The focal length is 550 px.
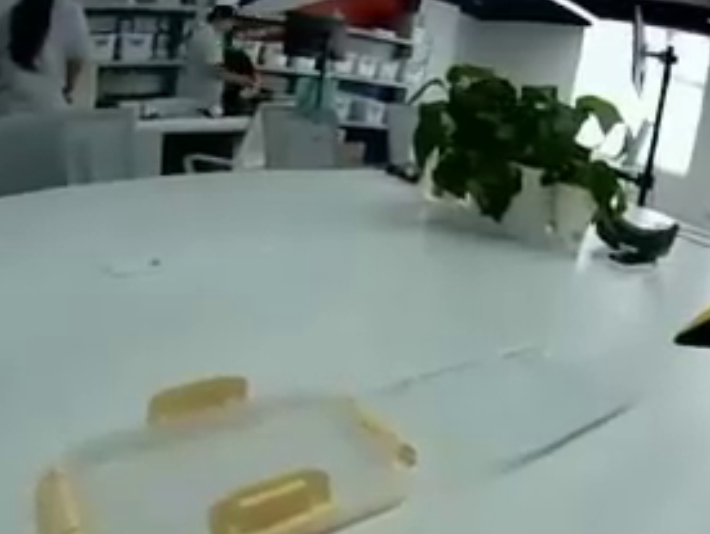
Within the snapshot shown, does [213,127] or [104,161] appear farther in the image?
[213,127]

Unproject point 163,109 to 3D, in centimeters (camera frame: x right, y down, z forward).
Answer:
(-152.3, -130.0, 406.9)

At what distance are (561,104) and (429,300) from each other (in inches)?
19.17

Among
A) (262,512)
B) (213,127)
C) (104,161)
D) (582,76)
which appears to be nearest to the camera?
(262,512)

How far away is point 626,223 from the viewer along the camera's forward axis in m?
0.947

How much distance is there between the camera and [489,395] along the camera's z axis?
377 millimetres

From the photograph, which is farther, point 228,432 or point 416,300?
point 416,300

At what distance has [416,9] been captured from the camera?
18.445 ft

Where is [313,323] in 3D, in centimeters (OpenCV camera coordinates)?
(-3.6, 4.8, 47.2)

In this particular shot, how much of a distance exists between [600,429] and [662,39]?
5.848 metres

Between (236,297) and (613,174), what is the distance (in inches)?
25.08

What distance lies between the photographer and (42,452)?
270mm

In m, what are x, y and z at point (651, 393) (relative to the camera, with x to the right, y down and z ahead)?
(0.251, 0.099, 0.405)

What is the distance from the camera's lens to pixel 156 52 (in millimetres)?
4486

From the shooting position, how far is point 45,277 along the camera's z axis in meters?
0.540

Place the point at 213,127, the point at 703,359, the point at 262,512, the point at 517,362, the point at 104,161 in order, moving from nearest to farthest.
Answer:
1. the point at 262,512
2. the point at 517,362
3. the point at 703,359
4. the point at 104,161
5. the point at 213,127

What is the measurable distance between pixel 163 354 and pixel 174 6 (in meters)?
5.039

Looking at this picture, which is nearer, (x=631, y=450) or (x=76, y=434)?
(x=76, y=434)

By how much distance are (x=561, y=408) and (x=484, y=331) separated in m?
0.132

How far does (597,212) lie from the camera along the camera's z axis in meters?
0.852

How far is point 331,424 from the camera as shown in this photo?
1.063 feet

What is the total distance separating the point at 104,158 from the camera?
5.990 ft

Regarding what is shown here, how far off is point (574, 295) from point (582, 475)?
0.376m
